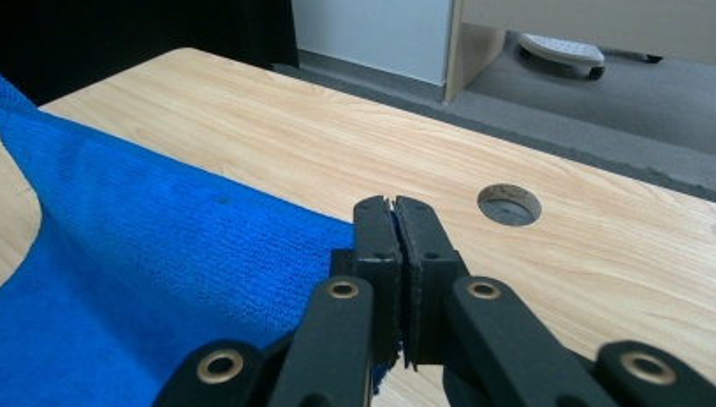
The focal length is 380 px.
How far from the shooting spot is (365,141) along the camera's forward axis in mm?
386

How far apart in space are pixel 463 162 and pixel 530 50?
163.5 centimetres

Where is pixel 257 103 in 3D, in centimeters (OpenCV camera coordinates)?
(-12.0, -12.0, 45.6)

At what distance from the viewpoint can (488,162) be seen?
35.1cm

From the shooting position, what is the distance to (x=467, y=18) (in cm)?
135.1

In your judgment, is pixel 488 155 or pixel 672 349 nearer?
pixel 672 349

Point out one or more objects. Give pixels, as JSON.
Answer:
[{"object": "cloth", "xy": [143, 258]}]

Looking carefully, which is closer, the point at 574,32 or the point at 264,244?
the point at 264,244

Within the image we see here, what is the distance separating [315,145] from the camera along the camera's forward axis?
38.6 cm

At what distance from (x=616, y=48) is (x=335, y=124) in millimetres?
1152

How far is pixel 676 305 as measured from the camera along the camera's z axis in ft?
0.786

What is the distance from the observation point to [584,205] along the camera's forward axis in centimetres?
30.6

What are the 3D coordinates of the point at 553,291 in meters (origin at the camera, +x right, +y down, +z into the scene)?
(0.129, 0.058, 0.251)

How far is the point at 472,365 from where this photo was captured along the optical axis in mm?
62

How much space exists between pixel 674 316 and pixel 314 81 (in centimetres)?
165.6

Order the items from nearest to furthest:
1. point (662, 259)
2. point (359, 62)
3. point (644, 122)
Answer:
1. point (662, 259)
2. point (644, 122)
3. point (359, 62)

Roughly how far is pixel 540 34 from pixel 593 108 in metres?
0.421

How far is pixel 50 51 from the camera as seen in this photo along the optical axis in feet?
3.518
